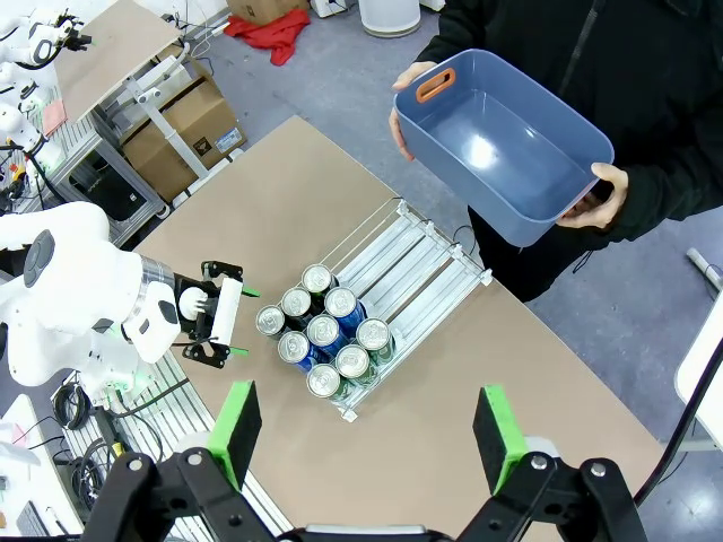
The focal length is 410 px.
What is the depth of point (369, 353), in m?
0.639
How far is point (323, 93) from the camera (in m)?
2.207
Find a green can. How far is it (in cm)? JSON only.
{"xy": [375, 335], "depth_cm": 61.4}
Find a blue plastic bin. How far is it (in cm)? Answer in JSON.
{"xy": [508, 146], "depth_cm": 58.6}
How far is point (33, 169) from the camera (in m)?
1.317
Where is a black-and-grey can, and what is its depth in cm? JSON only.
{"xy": [324, 383], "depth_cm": 59.8}
